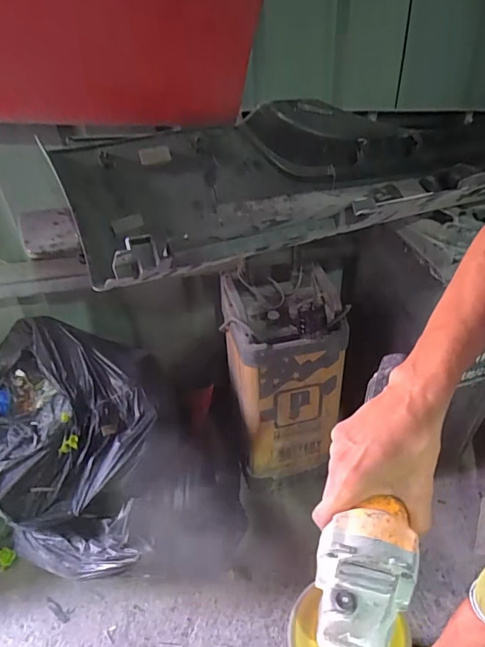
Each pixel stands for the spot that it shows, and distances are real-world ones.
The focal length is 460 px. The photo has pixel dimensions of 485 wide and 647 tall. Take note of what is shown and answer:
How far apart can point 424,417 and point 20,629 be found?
4.411 feet

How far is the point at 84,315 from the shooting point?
4.806 feet

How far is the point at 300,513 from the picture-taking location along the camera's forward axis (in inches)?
56.03

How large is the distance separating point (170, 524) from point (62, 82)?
1.177 meters

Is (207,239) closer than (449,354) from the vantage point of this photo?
No

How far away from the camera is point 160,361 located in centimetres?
144.3

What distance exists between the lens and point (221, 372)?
60.60 inches

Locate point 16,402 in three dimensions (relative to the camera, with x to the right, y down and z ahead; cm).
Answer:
(-57.3, 21.5, 123.5)

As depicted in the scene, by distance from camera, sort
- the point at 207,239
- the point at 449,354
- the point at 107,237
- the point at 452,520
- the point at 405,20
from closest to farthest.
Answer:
1. the point at 449,354
2. the point at 207,239
3. the point at 107,237
4. the point at 405,20
5. the point at 452,520

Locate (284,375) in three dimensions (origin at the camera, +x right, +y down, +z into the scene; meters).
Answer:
(0.120, 0.148, 1.241)

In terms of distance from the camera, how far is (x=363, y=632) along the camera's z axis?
0.918 ft

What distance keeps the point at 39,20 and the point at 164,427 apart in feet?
3.245

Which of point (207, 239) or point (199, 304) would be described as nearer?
point (207, 239)

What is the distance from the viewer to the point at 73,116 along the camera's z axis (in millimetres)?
1401

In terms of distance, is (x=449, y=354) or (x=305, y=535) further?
(x=305, y=535)

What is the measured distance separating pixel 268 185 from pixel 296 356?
460mm

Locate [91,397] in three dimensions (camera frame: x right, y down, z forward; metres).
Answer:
(-0.373, 0.198, 1.193)

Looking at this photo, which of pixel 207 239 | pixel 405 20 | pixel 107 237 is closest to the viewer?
pixel 207 239

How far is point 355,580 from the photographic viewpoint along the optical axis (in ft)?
0.966

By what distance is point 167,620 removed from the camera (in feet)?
3.807

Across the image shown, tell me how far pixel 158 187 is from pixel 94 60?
1.706 feet

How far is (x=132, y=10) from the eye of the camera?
1.042m

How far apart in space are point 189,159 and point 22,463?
765 mm
